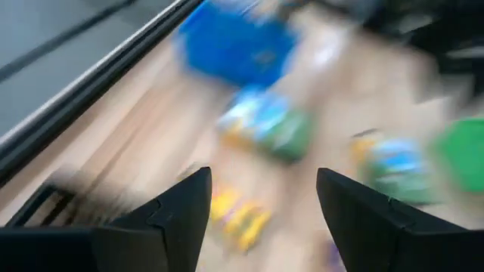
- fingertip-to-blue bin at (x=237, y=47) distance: 35 centimetres
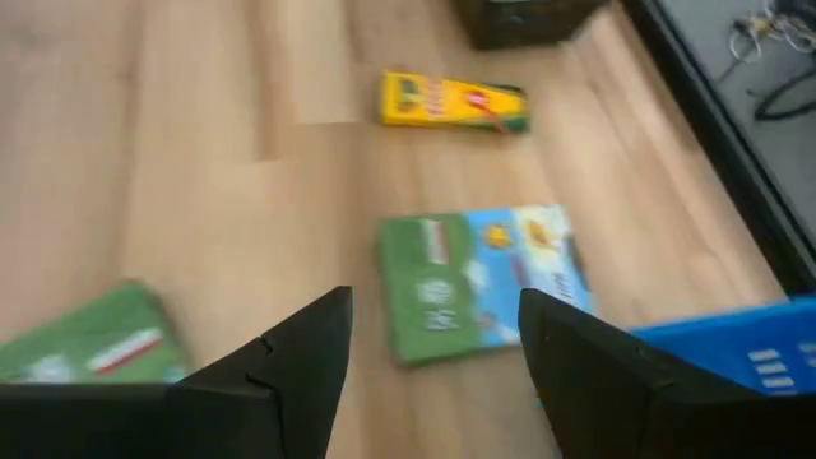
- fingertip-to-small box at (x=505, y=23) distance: 25 centimetres
